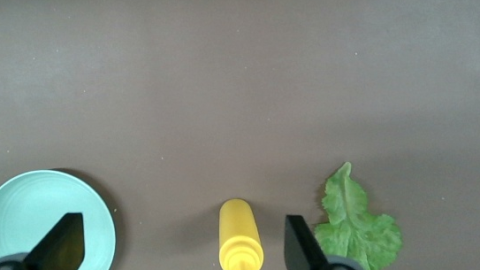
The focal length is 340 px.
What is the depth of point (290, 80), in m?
0.49
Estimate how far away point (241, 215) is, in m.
0.44
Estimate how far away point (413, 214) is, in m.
0.49
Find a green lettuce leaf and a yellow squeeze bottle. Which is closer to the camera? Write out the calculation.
Green lettuce leaf: pixel (355, 234), depth ≈ 48.4 cm
Yellow squeeze bottle: pixel (240, 242), depth ≈ 36.3 cm
Comparison: 36.3 < 48.4
Answer: yellow squeeze bottle
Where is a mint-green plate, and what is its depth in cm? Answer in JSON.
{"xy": [32, 202], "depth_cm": 50.5}
